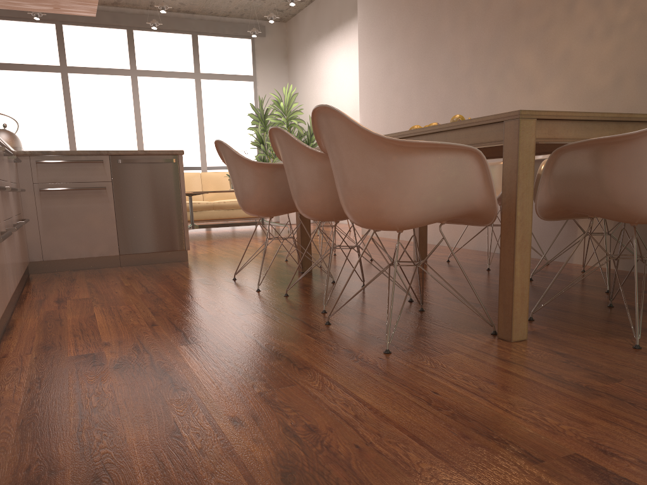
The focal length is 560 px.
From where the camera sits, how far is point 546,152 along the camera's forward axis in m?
3.05

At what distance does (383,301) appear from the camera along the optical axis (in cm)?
281

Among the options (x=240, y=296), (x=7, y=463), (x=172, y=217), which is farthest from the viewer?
(x=172, y=217)

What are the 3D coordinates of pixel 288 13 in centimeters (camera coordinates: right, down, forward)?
(-58, -377, 967)

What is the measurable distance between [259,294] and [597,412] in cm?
201

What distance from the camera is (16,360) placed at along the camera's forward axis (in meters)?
1.97

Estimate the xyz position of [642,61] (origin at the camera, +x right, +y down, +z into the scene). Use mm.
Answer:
(1856, -1043, 3377)

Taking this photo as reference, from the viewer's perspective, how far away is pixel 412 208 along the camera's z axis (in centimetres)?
196

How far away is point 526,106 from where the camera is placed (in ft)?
13.8

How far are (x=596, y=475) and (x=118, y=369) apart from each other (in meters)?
1.44

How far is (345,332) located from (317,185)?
738mm

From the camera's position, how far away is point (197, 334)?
2.26 m

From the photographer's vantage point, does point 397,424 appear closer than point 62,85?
Yes

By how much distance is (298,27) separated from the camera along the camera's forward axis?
9695 millimetres

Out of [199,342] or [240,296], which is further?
[240,296]

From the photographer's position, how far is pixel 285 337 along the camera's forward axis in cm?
218

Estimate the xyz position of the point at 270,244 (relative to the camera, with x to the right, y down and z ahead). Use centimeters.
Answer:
(-55, 2, 583)

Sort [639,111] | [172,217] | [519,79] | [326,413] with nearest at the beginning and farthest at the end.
1. [326,413]
2. [639,111]
3. [519,79]
4. [172,217]

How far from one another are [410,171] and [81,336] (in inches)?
58.5

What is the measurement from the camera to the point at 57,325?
250 cm

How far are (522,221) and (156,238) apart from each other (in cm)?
326

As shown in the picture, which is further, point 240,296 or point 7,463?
point 240,296

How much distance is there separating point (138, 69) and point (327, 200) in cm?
767
